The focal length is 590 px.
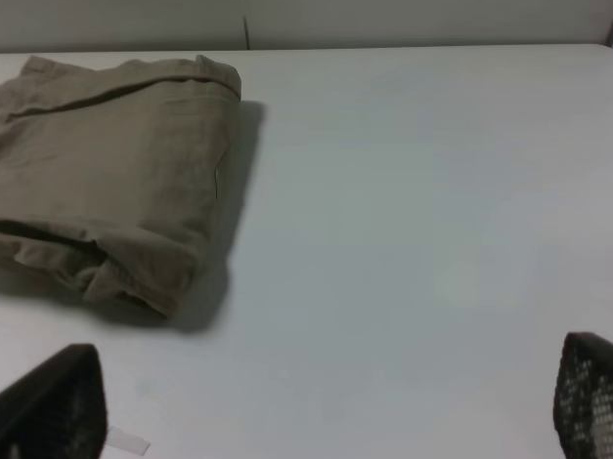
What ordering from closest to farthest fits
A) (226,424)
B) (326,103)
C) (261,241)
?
(226,424)
(261,241)
(326,103)

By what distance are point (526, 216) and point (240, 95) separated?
274 mm

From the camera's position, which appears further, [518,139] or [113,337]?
[518,139]

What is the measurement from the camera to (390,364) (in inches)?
14.36

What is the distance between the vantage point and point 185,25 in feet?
2.18

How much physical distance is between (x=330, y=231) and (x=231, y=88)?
17.5cm

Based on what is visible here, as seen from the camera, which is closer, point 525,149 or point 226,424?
point 226,424

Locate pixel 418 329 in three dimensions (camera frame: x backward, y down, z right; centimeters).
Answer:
(-38.4, 6.5, 7.3)

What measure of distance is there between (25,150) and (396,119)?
13.14 inches

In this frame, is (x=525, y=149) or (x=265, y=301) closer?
(x=265, y=301)

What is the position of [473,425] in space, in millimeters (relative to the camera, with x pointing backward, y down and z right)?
(-334, 111, 94)

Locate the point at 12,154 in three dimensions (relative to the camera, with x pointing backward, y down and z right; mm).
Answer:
(-514, -65, -254)

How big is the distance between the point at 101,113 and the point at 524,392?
1.333 feet

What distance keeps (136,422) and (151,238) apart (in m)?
0.12

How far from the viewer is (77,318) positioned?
402 millimetres

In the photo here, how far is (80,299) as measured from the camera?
41.8 cm

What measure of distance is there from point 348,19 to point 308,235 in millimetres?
316

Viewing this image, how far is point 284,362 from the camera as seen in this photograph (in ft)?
1.20

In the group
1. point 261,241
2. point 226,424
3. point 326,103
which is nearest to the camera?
point 226,424

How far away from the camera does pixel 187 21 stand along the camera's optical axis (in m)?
0.66

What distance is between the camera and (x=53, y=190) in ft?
1.51

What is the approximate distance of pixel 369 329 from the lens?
38.5 cm

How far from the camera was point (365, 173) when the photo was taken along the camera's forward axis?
50.6cm
